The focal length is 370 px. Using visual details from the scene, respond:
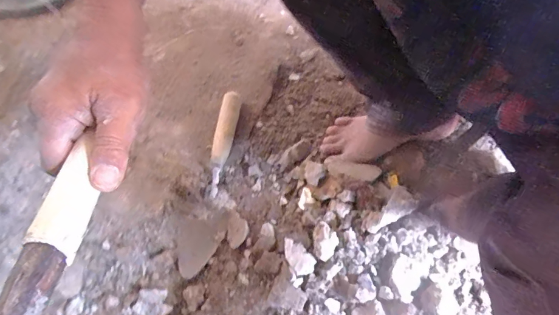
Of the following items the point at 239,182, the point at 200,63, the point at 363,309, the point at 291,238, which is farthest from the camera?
the point at 200,63

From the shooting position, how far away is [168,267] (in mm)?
541

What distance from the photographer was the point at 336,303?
19.90 inches

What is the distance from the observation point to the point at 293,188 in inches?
24.14

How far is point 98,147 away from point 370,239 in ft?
1.297

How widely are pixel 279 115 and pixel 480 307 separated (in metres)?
0.430

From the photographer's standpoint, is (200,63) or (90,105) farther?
(200,63)

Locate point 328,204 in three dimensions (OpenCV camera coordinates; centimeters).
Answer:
(7.7, 7.3, 58.7)

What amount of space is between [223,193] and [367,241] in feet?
0.803

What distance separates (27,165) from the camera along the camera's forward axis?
2.081ft

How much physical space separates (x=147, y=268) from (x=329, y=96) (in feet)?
1.418

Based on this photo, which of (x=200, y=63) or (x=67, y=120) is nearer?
(x=67, y=120)

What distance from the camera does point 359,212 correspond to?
0.556 m

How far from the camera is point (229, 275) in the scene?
1.778ft

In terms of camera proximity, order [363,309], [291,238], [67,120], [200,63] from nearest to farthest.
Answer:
[67,120]
[363,309]
[291,238]
[200,63]

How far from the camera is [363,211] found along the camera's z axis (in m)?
0.554

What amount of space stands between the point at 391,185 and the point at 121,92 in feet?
1.528

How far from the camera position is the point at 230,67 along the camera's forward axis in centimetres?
70.0

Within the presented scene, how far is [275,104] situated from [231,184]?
16.9cm

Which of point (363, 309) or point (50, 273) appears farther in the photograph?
point (363, 309)

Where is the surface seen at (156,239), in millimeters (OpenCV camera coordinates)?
(-186, 124, 565)

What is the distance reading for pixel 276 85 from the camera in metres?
0.697

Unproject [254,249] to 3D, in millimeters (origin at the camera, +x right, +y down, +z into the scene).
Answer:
(-38, 137, 555)
